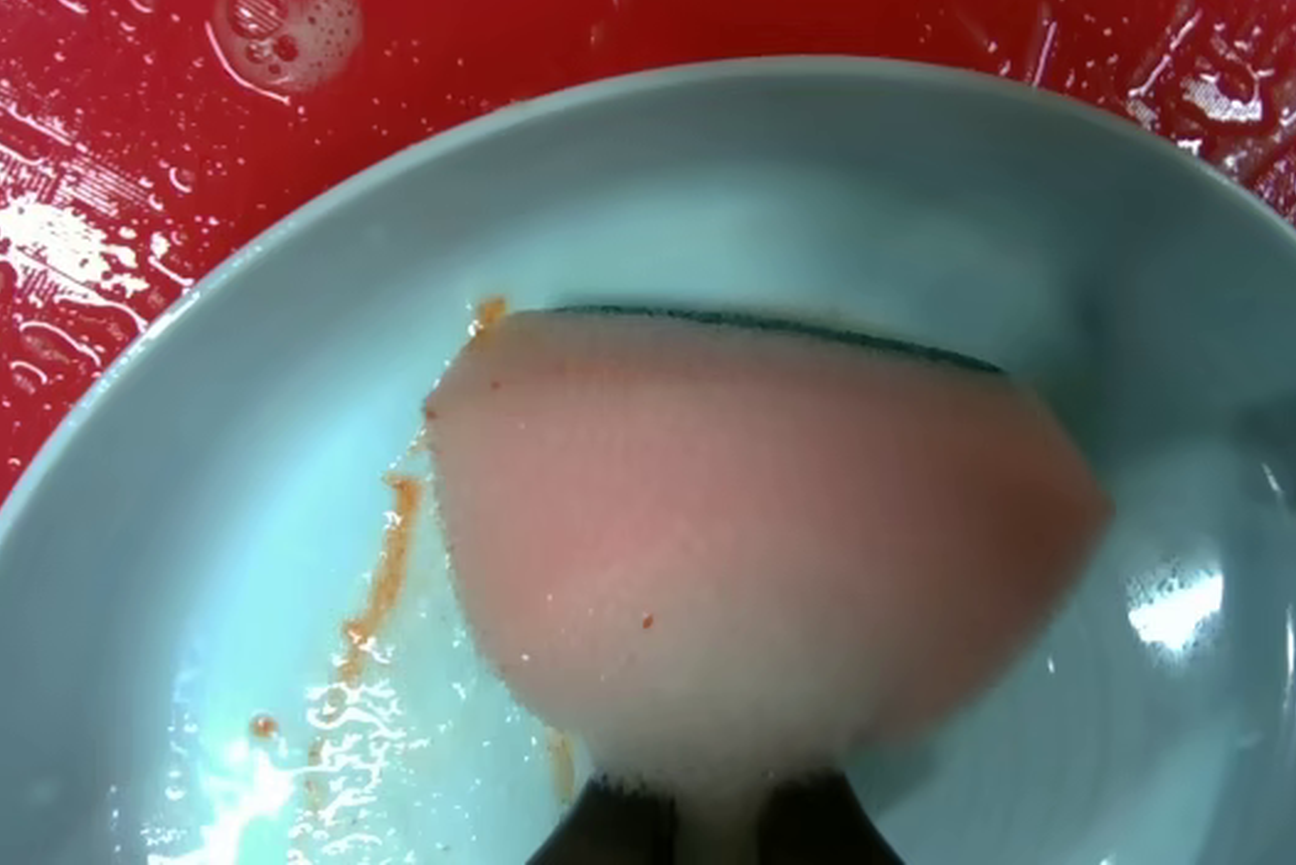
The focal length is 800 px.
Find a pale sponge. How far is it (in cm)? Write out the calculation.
Location: (774, 511)
Edges: (757, 779), (771, 324)
Apparent span = sqrt((771 - 757)^2 + (779 - 324)^2) = 455 px
True span ≈ 4.4 cm
Depth = focal length * true span / apparent span = 800 * 4.4 / 455 = 7.7 cm
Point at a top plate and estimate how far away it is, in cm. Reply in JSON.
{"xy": [910, 200], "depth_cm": 9.0}
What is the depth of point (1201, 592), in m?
0.115
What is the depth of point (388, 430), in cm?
9.1
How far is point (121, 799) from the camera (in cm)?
9.3
